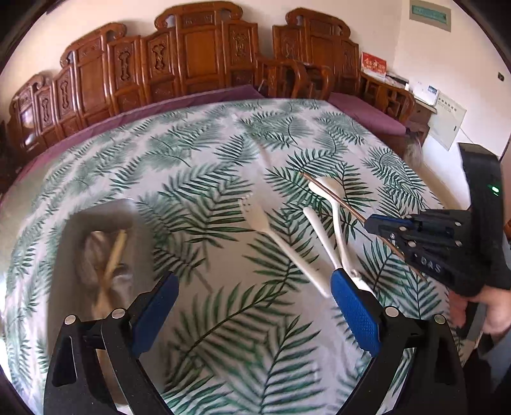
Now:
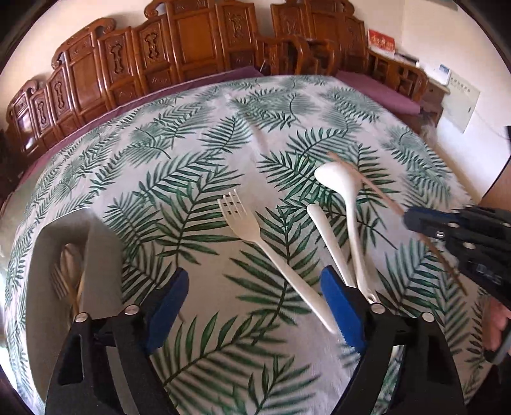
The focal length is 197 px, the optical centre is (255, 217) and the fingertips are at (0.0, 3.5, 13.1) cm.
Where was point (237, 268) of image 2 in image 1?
[253, 251]
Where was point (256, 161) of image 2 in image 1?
[263, 173]
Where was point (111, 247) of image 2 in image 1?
[144, 235]
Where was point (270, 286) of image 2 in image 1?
[278, 264]
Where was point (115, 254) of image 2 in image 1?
[146, 241]
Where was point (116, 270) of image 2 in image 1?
[147, 253]
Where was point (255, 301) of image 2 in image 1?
[268, 274]
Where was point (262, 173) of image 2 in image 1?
[268, 183]
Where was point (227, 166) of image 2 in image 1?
[240, 177]
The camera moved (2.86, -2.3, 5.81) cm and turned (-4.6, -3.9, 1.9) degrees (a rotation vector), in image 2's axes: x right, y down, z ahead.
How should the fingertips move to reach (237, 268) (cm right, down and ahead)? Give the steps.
Same point in image 1: (253, 251)
Lens distortion: small
Without the rotation = (253, 251) rotated by (4.6, 3.9, -1.9) degrees = (267, 235)
Parallax in y = 235 - 268 = -33 px
Pixels from centre = 235 - 217 = 18 px
Depth = (focal length * move down - pixels from centre * move ahead) / parallax = (197 * (-2.3) - 18 * 5.81) / (-33) = (-453.1 - 104.58) / (-33) = -557.68 / (-33) = 16.9 cm
Right of the camera: about -1.5 cm
Down from the camera: about 4.6 cm
From the fingertips = (right, down, depth) - fingertips = (-1.5, 4.6, 16.9) - (0.0, 3.5, 13.1) = (-1.5, 1.1, 3.8) cm
Between the fingers? no
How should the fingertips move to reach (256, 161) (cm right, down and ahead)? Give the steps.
Same point in image 1: (263, 173)
Lens distortion: small
Without the rotation = (263, 173) rotated by (4.6, 3.9, -1.9) degrees = (275, 155)
Parallax in x = 275 - 256 = 19 px
Pixels from centre = 275 - 255 = 20 px
Depth = (focal length * move right - pixels from centre * move ahead) / parallax = (197 * 2.86 - 20 * 5.81) / 19 = (563.42 - 116.2) / 19 = 447.22 / 19 = 23.5 cm
Right of the camera: about 0.2 cm
Down from the camera: about -6.9 cm
From the fingertips = (right, down, depth) - fingertips = (0.2, -6.9, 23.5) - (0.0, 3.5, 13.1) = (0.2, -10.4, 10.4) cm
Between the fingers? no
